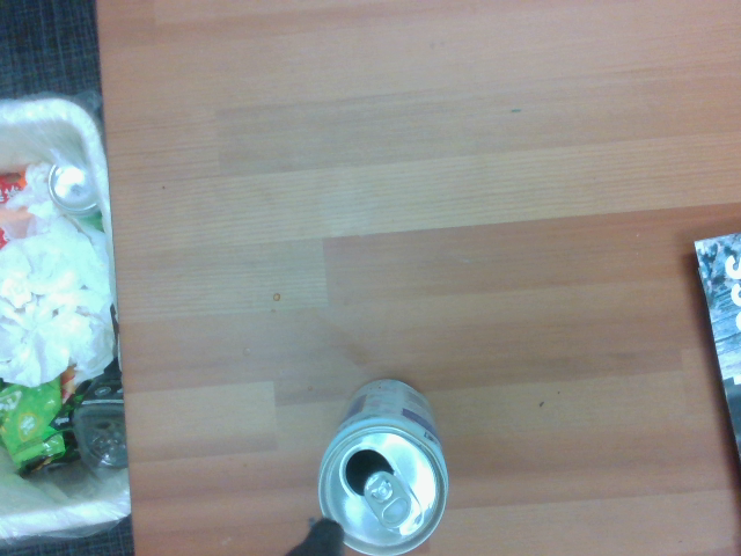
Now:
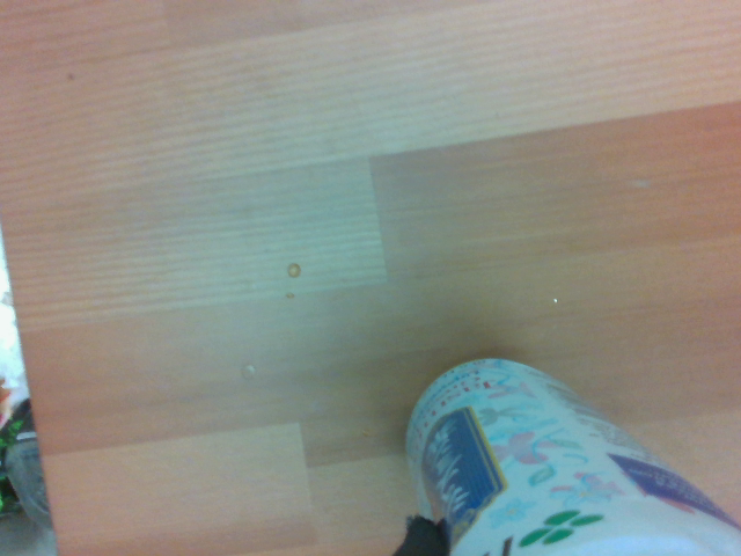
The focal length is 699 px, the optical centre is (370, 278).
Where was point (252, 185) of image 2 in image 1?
[257, 250]
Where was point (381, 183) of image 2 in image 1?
[327, 252]
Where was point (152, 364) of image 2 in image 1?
[194, 344]
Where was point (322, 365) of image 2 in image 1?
[289, 350]
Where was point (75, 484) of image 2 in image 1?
[145, 410]
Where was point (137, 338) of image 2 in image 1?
[187, 330]
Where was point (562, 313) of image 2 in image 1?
[421, 329]
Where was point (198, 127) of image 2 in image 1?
[230, 217]
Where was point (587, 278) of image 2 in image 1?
[436, 310]
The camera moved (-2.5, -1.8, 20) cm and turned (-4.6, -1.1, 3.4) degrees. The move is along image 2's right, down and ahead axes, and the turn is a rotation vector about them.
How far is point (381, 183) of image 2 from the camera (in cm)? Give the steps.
Match in image 1: (327, 252)
Lens distortion: small
Without the rotation = (327, 252) rotated by (4.6, 1.1, -3.4) degrees = (337, 198)
Parallax in x = 337 − 381 = -44 px
Pixels from centre = 337 − 370 = -33 px
Depth = (focal length × move right − pixels from centre × move ahead) ÷ parallax = (699 × (-2.5) − (-33) × 20) ÷ (-44) = (-1747.5 − (-660)) ÷ (-44) = -1087.5 ÷ (-44) = 24.7 cm
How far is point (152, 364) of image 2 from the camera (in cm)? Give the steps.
Match in image 1: (194, 344)
Lens distortion: small
Without the rotation = (194, 344) rotated by (4.6, 1.1, -3.4) degrees = (212, 297)
Parallax in y = 297 − 364 = -67 px
Pixels from centre = 297 − 278 = 19 px
Depth = (focal length × move down − pixels from centre × move ahead) ÷ parallax = (699 × (-1.8) − 19 × 20) ÷ (-67) = (-1258.2 − 380) ÷ (-67) = -1638.2 ÷ (-67) = 24.5 cm
